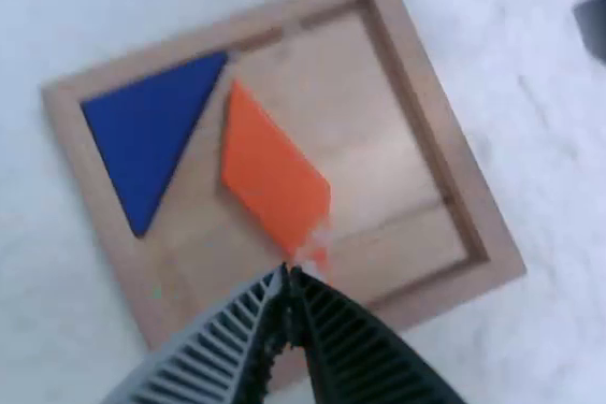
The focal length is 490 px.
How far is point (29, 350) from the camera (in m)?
0.15
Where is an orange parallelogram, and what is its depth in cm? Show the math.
Pixel: (275, 177)
Endpoints: (242, 204), (302, 154)
Size in the image = sqrt((302 - 242)**2 + (204 - 154)**2) = 78 px
Real size ~ 2.4 cm
Depth = focal length * real size / size in the image = 490 * 2.4 / 78 = 15.1 cm
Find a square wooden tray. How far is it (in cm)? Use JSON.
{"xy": [458, 168], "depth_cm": 15.0}
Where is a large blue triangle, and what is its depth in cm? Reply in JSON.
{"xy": [149, 131], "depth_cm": 14.0}
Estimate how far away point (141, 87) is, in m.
0.14
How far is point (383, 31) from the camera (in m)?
0.15
